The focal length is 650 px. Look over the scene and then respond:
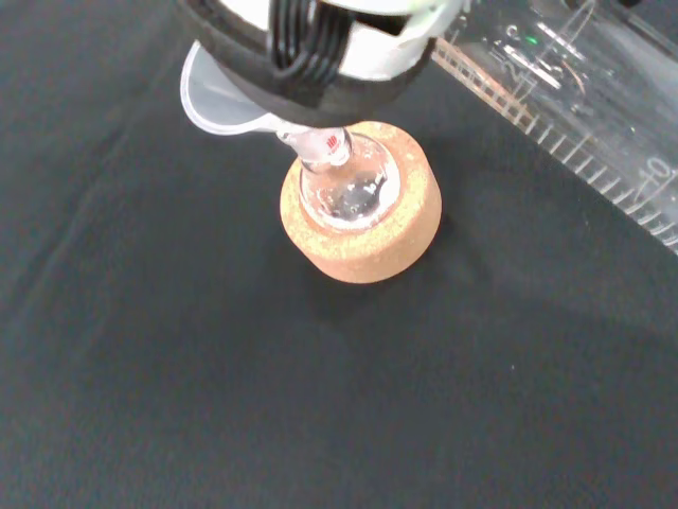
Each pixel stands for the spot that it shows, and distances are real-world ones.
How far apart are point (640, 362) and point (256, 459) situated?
180mm

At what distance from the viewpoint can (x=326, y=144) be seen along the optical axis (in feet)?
0.904

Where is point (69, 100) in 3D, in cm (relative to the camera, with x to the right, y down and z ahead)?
(-20.0, -11.4, 47.9)

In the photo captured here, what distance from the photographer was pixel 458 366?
0.300 meters

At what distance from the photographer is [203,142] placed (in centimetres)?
41.5

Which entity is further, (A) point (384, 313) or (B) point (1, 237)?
(B) point (1, 237)

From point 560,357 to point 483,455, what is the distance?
54mm

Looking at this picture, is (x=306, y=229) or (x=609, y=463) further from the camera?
(x=306, y=229)

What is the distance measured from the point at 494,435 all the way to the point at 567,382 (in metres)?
0.039

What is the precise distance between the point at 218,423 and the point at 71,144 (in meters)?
0.244

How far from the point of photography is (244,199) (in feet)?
1.263

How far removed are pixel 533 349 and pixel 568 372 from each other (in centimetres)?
1.8

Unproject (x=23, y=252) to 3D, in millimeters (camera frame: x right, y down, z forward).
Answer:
(-210, -2, 432)

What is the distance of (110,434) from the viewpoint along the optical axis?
35.1cm

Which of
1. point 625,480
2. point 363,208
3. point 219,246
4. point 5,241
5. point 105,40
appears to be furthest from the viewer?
point 105,40

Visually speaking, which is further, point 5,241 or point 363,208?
point 5,241

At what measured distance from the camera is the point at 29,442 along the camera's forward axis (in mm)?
368

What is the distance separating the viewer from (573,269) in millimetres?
299

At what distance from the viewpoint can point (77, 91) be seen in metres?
0.480

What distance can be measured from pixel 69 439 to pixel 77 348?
0.173 feet

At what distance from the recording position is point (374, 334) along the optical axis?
321 millimetres

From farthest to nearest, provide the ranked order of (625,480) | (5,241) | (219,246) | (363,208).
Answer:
1. (5,241)
2. (219,246)
3. (363,208)
4. (625,480)

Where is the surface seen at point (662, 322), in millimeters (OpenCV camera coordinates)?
(136, 29, 277)
